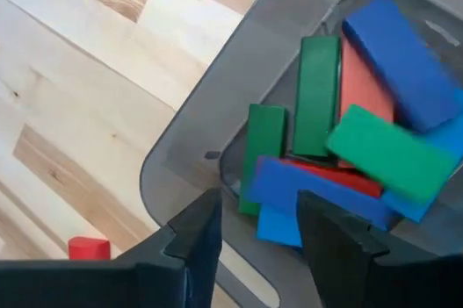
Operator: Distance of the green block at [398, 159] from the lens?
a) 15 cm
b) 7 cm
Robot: a
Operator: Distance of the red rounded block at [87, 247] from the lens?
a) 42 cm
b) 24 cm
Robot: b
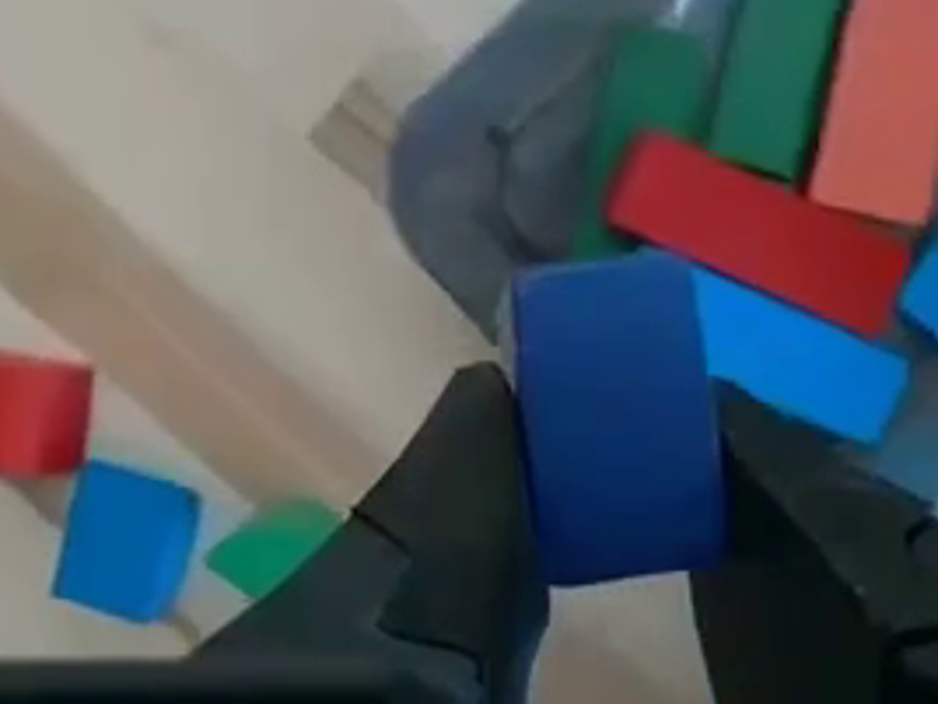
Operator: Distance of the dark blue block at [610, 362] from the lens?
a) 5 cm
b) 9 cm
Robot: b
